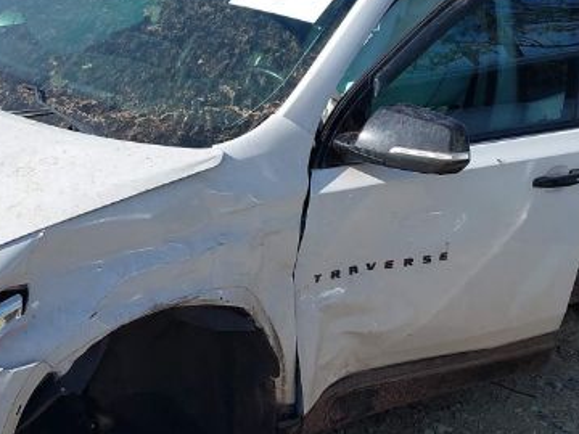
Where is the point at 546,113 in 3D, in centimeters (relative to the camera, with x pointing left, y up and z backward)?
(-85, 35, -393)

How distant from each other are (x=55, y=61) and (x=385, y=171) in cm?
107

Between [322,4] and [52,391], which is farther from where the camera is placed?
[322,4]

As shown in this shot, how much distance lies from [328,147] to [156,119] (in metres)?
0.49

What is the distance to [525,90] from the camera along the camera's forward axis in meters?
3.88

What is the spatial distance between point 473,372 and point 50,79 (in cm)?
174

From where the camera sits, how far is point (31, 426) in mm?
2798

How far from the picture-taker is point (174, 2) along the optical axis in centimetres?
356

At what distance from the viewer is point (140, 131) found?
10.2 ft

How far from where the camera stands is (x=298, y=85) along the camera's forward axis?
3.20m

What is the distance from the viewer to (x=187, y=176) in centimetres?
283

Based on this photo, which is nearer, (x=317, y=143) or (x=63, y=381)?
(x=63, y=381)

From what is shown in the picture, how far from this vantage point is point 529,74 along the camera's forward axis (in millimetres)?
3910

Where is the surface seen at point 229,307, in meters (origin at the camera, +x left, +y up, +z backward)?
(0.16, -0.24, -2.98)

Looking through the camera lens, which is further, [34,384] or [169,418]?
[169,418]

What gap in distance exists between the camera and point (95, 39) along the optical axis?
3.52 metres

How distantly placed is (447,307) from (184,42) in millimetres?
1173

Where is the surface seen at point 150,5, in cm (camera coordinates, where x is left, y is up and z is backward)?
(44, 68, -357)

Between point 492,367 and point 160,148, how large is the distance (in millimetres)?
1612

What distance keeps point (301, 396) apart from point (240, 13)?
116 cm

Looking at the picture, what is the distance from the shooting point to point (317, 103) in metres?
3.18
